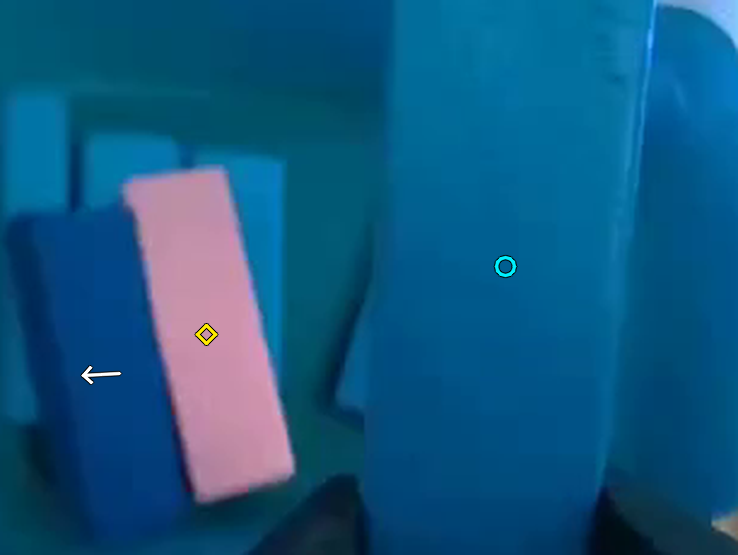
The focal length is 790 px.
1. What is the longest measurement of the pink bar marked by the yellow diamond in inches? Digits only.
3.0
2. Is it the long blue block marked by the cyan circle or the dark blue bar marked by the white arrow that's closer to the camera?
long blue block
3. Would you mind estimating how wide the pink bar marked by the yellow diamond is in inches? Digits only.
1.0
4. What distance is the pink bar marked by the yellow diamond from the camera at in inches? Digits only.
7.4
